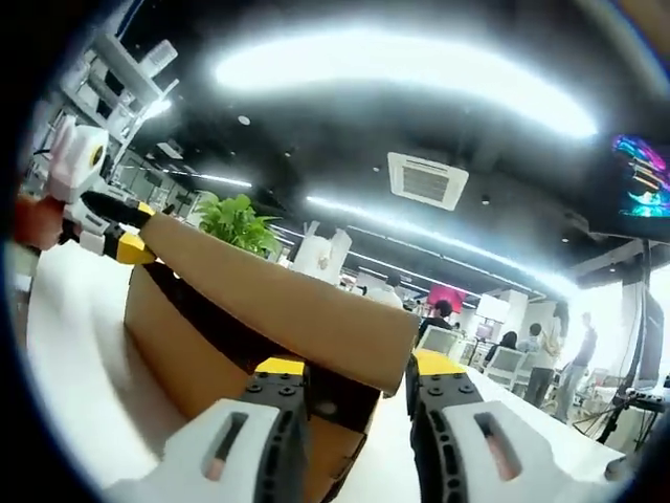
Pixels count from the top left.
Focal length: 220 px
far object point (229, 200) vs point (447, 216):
point (447, 216)
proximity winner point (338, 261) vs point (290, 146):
point (290, 146)
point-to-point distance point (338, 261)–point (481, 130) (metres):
3.72
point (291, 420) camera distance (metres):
0.05
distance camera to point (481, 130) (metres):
1.65
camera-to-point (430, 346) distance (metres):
2.31
